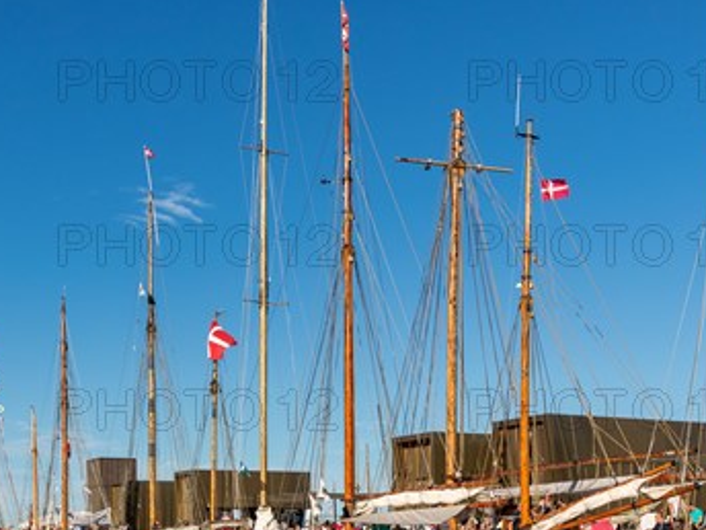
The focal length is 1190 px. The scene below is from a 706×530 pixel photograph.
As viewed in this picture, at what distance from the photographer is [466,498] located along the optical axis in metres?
40.6

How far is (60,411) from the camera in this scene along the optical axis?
6955 centimetres

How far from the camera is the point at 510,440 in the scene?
62.3 metres

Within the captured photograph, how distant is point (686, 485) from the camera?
36598 millimetres

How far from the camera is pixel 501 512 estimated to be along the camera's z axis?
48157mm

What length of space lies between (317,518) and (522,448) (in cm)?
1041

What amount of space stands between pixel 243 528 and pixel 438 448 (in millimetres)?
22181

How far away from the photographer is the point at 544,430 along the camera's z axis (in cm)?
6389

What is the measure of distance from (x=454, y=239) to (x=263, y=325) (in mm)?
8877

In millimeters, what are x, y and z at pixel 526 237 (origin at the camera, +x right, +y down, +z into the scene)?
(5286, -836, 37140)

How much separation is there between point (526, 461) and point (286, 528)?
55.0ft

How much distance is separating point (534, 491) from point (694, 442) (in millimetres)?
31525

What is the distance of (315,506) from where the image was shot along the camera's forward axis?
140 feet

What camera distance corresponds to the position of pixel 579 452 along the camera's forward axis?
66473 millimetres

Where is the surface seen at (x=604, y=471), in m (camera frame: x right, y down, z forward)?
(13.87, 11.45, 67.06)

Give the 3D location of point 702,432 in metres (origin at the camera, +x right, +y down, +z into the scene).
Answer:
(19.82, 9.54, 69.34)

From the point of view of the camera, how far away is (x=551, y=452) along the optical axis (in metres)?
63.8
